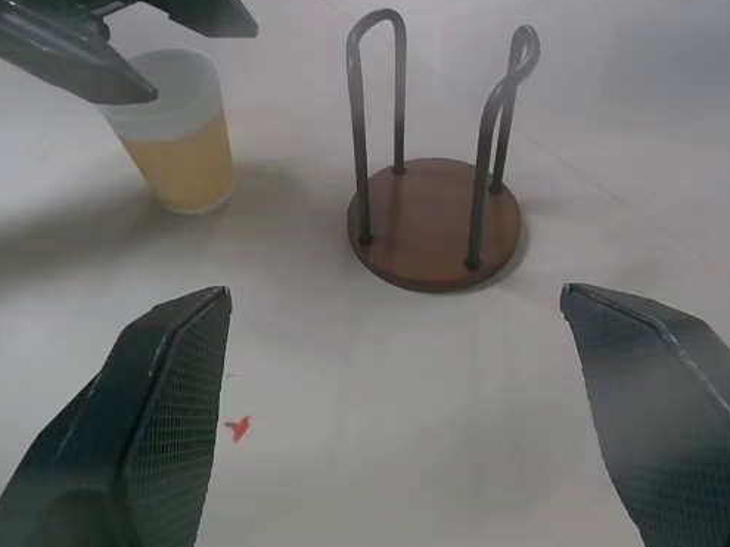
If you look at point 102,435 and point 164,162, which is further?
point 164,162

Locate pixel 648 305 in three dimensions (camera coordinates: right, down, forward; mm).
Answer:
(41, 5, 85)

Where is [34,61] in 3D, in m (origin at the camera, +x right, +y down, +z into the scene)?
(-0.128, -0.082, 0.215)

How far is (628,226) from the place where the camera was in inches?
13.83

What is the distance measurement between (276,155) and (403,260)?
133 mm

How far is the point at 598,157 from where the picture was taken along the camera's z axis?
0.389 metres

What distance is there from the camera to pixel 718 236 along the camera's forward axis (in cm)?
34.3

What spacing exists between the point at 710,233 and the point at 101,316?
1.171 feet

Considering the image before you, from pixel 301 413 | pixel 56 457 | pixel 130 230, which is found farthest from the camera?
pixel 130 230

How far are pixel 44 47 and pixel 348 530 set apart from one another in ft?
0.754

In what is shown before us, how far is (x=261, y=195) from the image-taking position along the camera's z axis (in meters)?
0.381

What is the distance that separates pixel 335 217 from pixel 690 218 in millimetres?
215

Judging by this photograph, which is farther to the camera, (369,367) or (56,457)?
(369,367)

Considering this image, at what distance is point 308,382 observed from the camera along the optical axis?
29.5 cm

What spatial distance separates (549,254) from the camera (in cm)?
34.0

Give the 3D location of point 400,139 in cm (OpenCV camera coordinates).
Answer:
(2.3, -8.7, 37.4)

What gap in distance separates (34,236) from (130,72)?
0.690 ft

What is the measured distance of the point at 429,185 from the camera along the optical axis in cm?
37.2

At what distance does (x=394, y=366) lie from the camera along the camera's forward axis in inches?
11.78

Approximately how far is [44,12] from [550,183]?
295mm

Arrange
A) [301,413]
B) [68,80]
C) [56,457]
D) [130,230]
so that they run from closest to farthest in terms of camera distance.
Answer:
[56,457] < [68,80] < [301,413] < [130,230]

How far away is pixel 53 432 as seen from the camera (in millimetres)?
63
